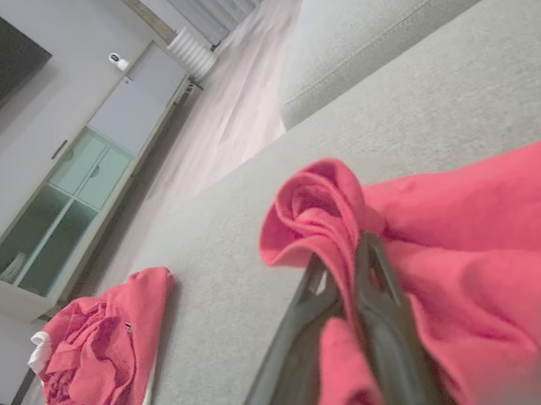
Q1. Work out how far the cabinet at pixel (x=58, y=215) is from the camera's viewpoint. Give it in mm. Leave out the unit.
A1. 2210

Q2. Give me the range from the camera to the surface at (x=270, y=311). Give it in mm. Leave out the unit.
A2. 240

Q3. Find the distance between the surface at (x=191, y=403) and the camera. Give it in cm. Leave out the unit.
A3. 25.8

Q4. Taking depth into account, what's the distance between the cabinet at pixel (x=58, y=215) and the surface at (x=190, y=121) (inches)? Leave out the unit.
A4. 42.0

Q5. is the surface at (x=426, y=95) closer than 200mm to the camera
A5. nope

